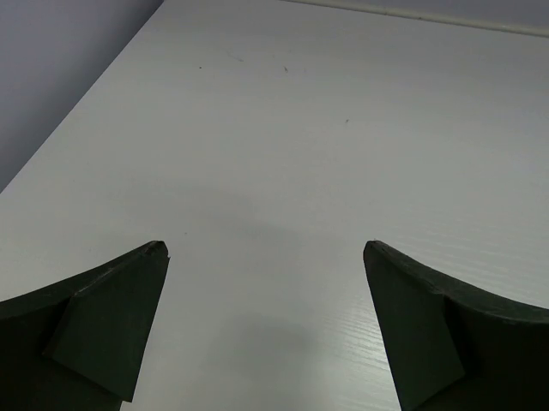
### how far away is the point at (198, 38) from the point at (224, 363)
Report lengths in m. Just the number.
0.348

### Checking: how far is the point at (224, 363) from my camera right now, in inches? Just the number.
7.8

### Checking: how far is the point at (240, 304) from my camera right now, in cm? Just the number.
21.6

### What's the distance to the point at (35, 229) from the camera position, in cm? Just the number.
24.7

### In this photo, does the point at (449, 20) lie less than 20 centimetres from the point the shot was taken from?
No.

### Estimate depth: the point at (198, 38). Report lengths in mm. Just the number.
383

